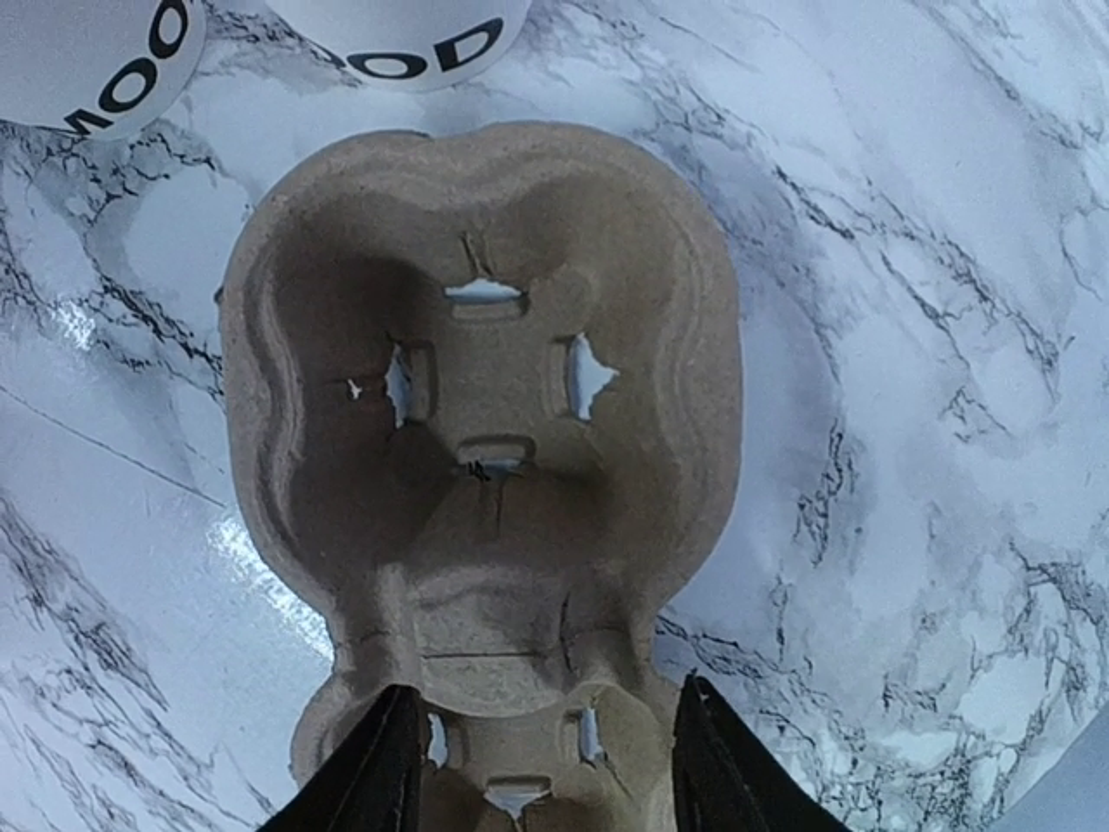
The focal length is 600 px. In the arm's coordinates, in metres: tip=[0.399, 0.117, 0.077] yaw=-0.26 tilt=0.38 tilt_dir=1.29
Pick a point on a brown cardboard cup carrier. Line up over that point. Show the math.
Brown cardboard cup carrier: at (491, 546)
Spot straight below the gripper: (544, 653)
Offset right in the picture ≈ -0.011 m
Offset up in the picture ≈ 0.021 m
Picture right, in the arm's axes = (cos(yaw), sin(yaw)) = (cos(-0.26), sin(-0.26)) = (0.966, -0.257)
Picture up, in the arm's axes = (-sin(yaw), cos(yaw)) = (0.257, 0.966)
Move = offset right × picture right + offset up × picture up = -0.011 × (0.966, -0.257) + 0.021 × (0.257, 0.966) = (-0.005, 0.023) m
Goal = tip + move = (0.399, 0.117) + (-0.005, 0.023) = (0.394, 0.140) m
Length of the move = √((-0.005)² + 0.023²) = 0.024 m
Lined up already (within 0.02 m)? 0.024 ≥ 0.02, so no
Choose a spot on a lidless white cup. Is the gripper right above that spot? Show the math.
Lidless white cup: at (402, 44)
Spot straight below the gripper: (544, 653)
Offset right in the picture ≈ -0.030 m
Offset up in the picture ≈ 0.132 m
Picture right, in the arm's axes = (cos(yaw), sin(yaw)) = (cos(-0.26), sin(-0.26)) = (0.966, -0.257)
Picture up, in the arm's axes = (-sin(yaw), cos(yaw)) = (0.257, 0.966)
Move = offset right × picture right + offset up × picture up = -0.030 × (0.966, -0.257) + 0.132 × (0.257, 0.966) = (0.005, 0.135) m
Goal = tip + move = (0.399, 0.117) + (0.005, 0.135) = (0.404, 0.252) m
Length of the move = √(0.005² + 0.135²) = 0.135 m
Lined up (within 0.02 m)? 0.135 ≥ 0.02, so no
